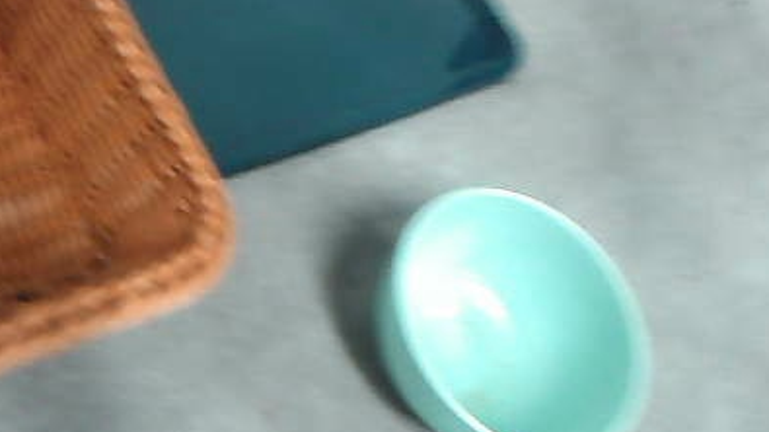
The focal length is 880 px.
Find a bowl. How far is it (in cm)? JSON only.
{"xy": [514, 347], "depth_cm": 42.8}
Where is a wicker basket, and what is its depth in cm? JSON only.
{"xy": [104, 226], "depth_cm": 35.4}
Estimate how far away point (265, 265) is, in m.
0.396
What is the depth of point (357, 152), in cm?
44.4
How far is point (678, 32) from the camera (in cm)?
59.8
